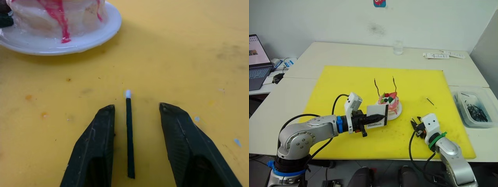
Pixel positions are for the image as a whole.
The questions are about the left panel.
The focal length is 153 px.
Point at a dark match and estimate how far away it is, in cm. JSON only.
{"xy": [129, 136], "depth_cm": 9.3}
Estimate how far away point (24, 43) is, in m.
0.12
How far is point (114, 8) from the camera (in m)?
0.17
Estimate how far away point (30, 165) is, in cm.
8.1
